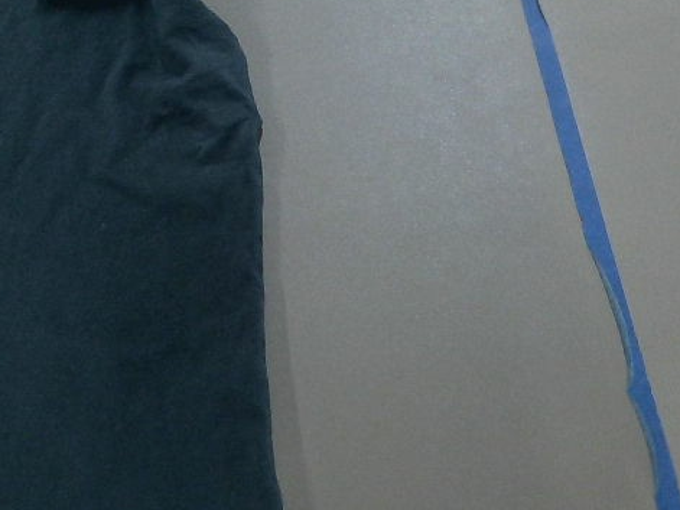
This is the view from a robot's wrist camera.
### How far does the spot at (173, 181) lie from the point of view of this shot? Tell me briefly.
From the viewpoint of this photo, the spot at (173, 181) is 0.324 meters away.

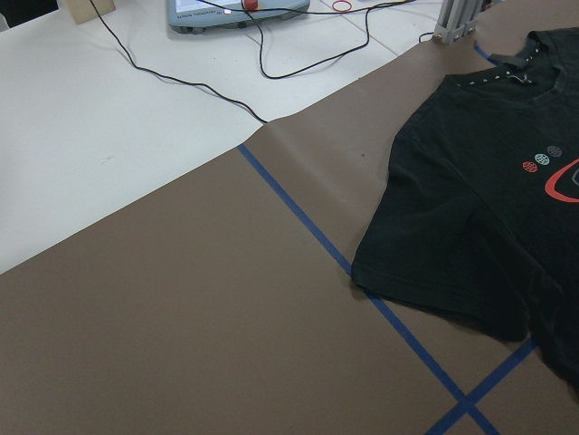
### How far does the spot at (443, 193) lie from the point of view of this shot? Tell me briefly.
From the viewpoint of this photo, the spot at (443, 193) is 0.510 meters away.

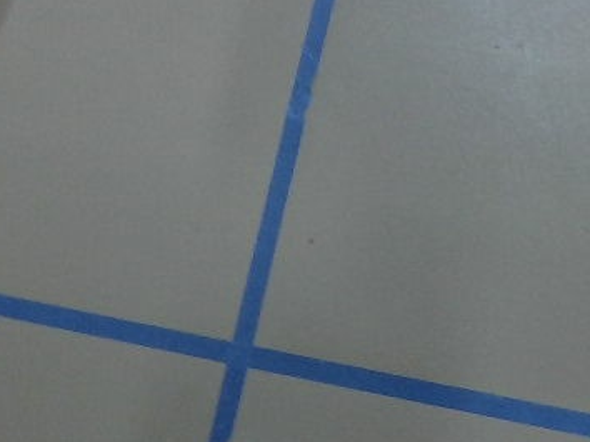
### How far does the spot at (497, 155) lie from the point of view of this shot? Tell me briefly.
From the viewpoint of this photo, the spot at (497, 155) is 0.358 meters away.

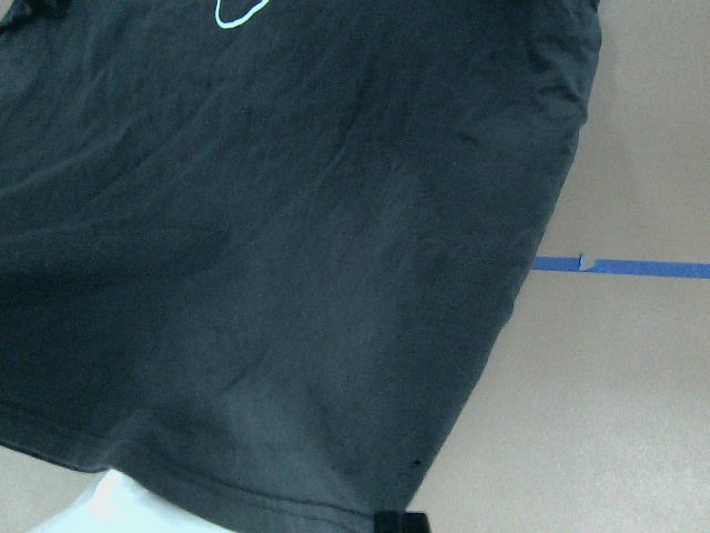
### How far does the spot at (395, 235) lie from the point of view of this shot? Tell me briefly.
From the viewpoint of this photo, the spot at (395, 235) is 0.370 meters away.

